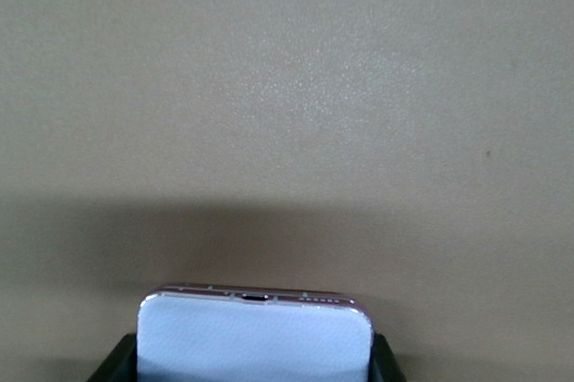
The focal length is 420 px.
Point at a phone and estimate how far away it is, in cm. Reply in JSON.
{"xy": [241, 367], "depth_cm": 13.0}
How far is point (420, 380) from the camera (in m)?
0.149
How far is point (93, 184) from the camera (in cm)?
14.2
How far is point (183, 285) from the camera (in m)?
0.142
